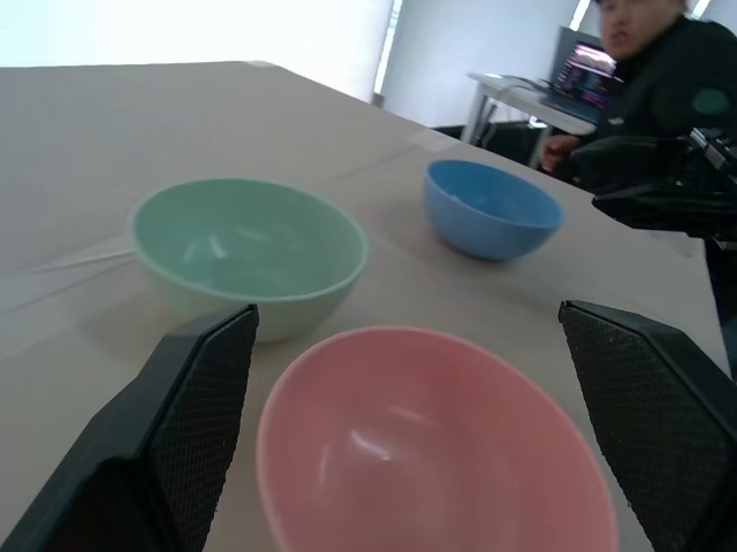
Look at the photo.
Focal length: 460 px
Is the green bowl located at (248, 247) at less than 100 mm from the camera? no
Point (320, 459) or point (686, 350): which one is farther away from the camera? point (320, 459)
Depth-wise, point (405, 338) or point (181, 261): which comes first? point (405, 338)
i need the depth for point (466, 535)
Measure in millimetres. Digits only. 196
